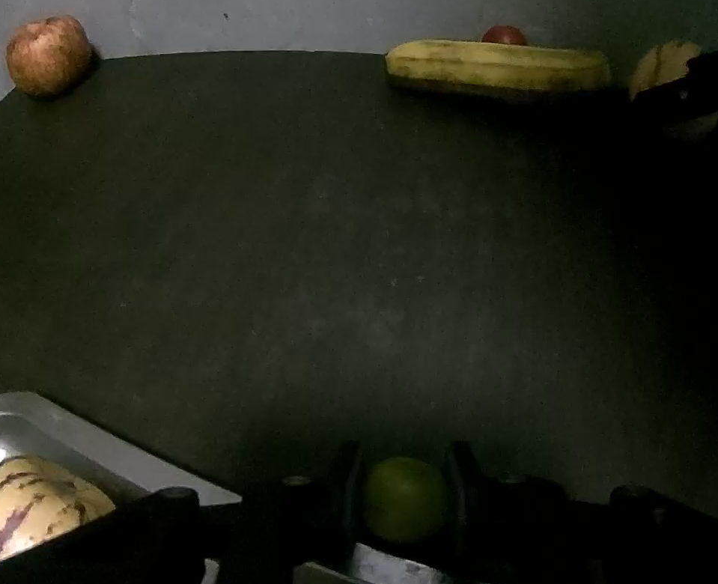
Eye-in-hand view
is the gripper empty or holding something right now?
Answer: holding something
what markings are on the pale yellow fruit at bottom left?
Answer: dark purplish stripes
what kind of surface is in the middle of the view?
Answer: a dark, matte, flat surface
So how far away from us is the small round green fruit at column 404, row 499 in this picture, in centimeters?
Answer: Its depth is about 13.5 cm.
